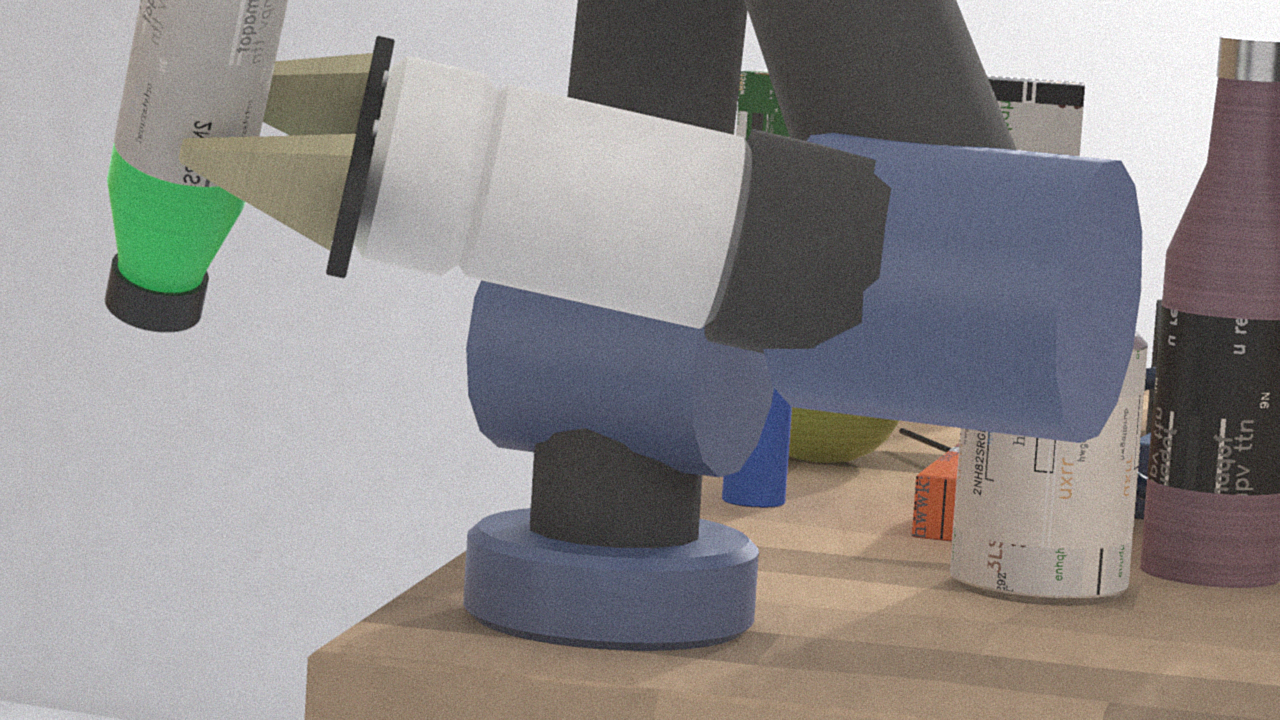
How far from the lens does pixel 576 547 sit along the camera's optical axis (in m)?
1.408

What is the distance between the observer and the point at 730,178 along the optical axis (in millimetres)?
1110

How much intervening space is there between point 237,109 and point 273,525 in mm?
3499

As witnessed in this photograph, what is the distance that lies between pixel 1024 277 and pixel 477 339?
366mm

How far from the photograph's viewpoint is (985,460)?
153.6 cm

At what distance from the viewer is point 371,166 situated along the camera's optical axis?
1.099 m

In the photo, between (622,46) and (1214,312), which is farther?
(1214,312)

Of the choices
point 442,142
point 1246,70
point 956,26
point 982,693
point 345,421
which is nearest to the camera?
point 442,142

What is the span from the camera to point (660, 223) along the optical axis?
1.104 metres

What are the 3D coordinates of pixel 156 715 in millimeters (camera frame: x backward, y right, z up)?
(-4658, -598, -440)

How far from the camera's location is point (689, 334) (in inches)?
54.35

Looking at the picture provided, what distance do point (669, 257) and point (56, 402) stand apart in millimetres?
3628

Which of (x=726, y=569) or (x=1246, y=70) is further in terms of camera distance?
(x=1246, y=70)

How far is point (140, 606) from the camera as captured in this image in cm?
465.0

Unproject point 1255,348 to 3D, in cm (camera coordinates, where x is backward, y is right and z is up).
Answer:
(-158.3, 25.9, 0.5)

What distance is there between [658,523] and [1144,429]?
26.52 inches

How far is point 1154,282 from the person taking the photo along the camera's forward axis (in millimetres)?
4165
